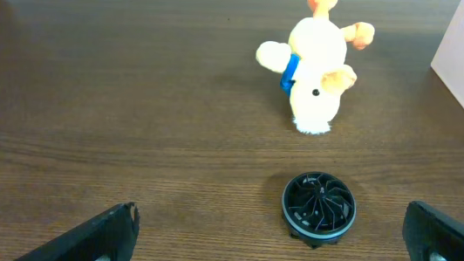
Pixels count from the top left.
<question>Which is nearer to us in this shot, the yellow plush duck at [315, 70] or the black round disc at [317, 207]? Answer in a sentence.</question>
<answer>Looking at the yellow plush duck at [315, 70] and the black round disc at [317, 207], the camera sits closer to the black round disc.</answer>
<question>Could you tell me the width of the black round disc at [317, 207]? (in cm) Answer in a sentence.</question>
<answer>The width across the black round disc at [317, 207] works out to 5.1 cm.</answer>
